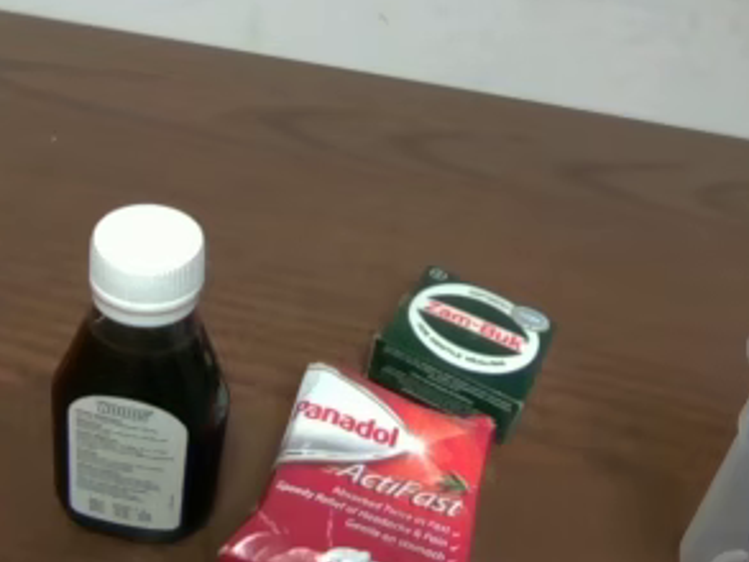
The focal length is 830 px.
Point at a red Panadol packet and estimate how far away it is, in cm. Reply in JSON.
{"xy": [346, 555], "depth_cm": 23.7}
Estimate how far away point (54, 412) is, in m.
0.246
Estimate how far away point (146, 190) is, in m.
0.441
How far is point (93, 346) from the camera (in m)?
0.229
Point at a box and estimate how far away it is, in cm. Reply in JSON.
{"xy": [458, 348], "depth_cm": 33.1}
